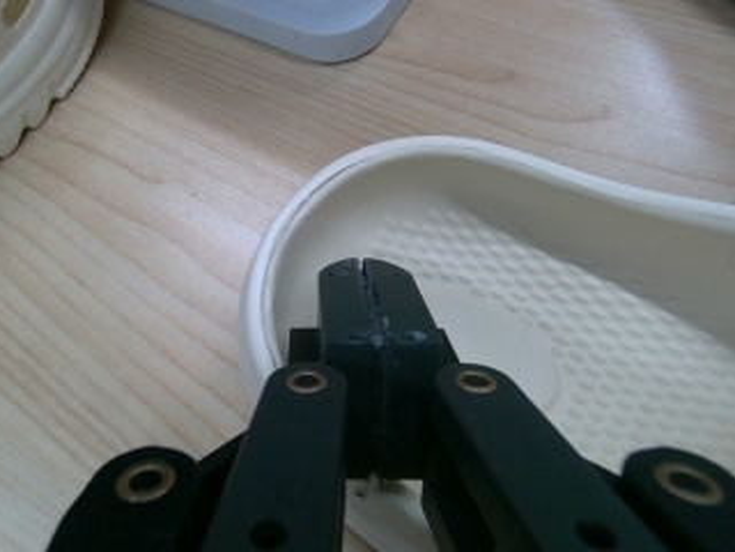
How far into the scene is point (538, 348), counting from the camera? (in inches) 5.1 inches or so.
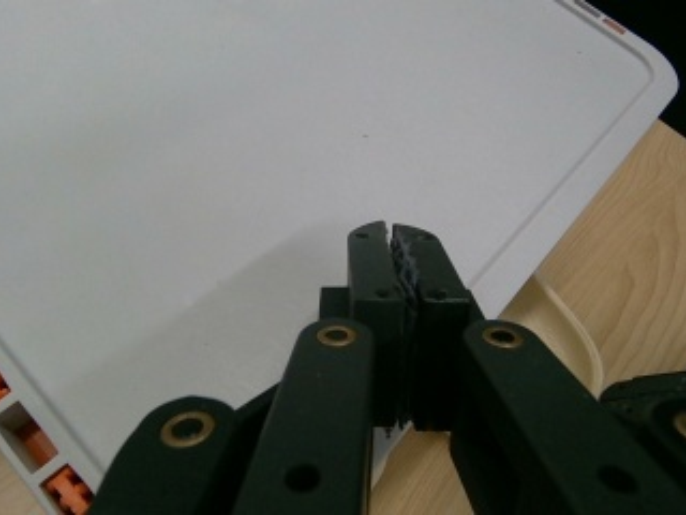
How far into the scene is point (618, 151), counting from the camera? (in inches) 5.9 inches or so.
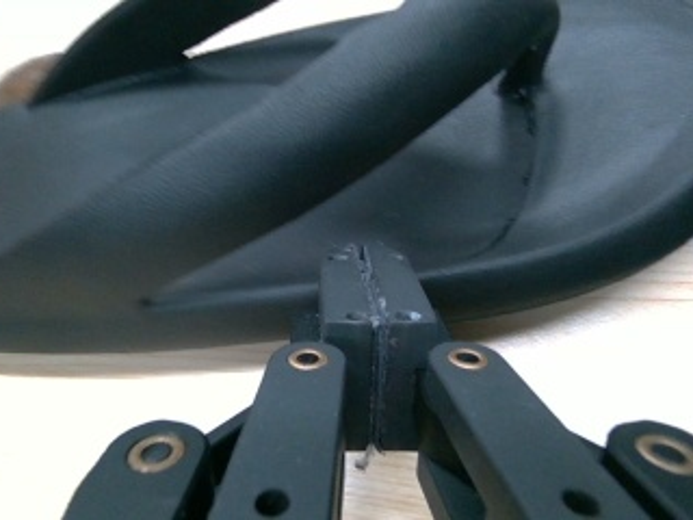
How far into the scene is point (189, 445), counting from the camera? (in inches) 2.2 inches or so.
